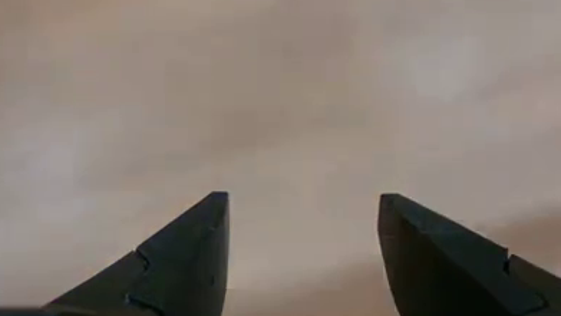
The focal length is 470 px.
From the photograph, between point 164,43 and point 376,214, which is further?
point 376,214

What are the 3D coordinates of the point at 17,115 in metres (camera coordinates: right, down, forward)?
(-0.123, -0.020, 0.210)

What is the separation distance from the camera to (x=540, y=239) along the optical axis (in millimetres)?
240

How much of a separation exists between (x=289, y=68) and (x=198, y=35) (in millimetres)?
44

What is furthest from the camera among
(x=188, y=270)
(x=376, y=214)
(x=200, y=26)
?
(x=376, y=214)

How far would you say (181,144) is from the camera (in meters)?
0.218

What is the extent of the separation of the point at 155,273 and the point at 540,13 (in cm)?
22.0

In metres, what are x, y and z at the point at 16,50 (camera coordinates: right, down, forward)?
(-0.121, -0.049, 0.204)

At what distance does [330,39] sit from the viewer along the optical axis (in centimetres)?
21.3

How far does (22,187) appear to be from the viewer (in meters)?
0.218

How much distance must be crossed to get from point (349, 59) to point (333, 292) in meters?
0.116

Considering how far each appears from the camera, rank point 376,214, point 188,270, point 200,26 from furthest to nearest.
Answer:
1. point 376,214
2. point 200,26
3. point 188,270

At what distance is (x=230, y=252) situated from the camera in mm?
231

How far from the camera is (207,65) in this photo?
0.694 ft

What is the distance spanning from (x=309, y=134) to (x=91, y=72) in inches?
4.14

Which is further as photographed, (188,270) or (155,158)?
(155,158)

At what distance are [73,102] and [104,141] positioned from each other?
0.023 metres

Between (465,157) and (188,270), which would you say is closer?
(188,270)

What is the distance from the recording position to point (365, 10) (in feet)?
0.692

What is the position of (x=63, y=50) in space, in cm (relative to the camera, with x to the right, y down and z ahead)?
(-9.9, -4.9, 20.6)

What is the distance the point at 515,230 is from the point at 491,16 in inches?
4.16

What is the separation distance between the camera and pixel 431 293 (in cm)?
8.0

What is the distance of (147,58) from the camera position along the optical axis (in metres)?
0.209
